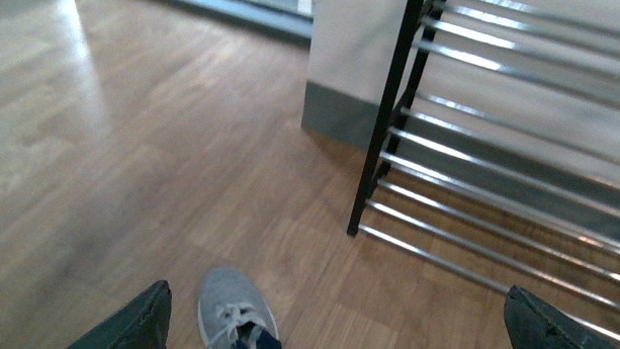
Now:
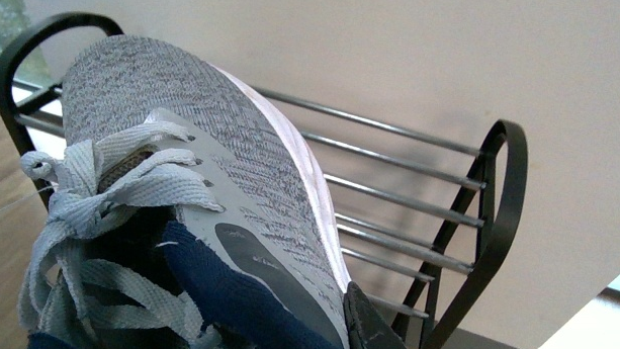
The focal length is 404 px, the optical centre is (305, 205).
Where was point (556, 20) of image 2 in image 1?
out of view
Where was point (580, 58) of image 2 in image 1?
out of view
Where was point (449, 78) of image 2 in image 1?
out of view
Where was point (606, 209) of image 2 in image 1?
out of view
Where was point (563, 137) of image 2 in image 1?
out of view
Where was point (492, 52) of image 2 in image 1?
out of view
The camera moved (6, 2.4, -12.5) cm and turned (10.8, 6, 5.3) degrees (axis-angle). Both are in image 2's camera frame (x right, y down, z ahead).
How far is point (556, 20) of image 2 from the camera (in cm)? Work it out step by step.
Match in image 1: out of view, so can't triangulate
Depth ≈ 37.1 cm
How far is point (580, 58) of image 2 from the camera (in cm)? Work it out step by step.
Match in image 1: out of view, so can't triangulate
Depth ≈ 38.4 cm
